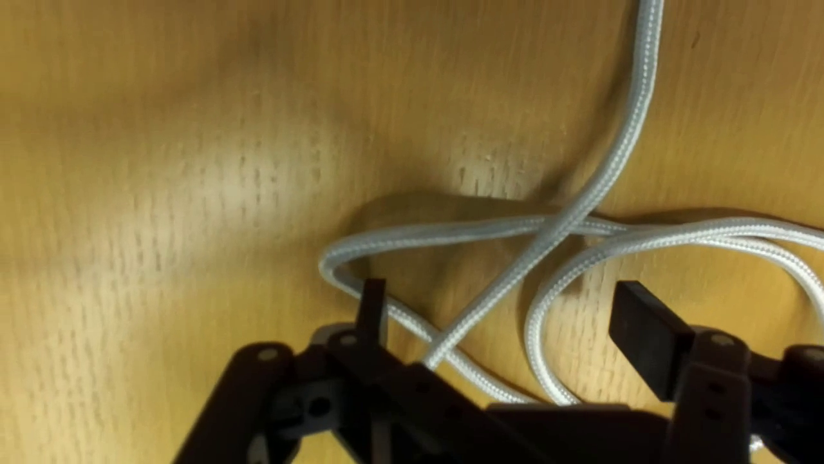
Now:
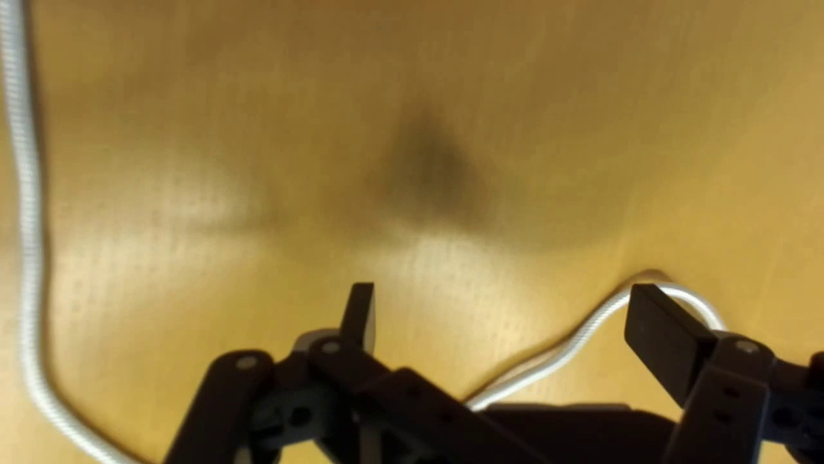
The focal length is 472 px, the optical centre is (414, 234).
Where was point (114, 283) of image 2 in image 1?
out of view
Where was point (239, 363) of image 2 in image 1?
on the gripper
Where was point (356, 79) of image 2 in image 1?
out of view
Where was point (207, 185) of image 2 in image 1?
out of view
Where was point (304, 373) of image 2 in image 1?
on the gripper
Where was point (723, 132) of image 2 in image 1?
out of view
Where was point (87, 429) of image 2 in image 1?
out of view
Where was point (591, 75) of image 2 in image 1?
out of view
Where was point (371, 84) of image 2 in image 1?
out of view
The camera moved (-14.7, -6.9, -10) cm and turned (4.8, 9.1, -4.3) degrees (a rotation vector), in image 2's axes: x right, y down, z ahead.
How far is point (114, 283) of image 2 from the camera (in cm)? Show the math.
In image 1: out of view, so can't triangulate
Depth by eye: about 18.1 cm
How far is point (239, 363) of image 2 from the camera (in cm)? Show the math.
In image 1: it moves with the camera, so can't triangulate
Depth by eye: about 10.5 cm
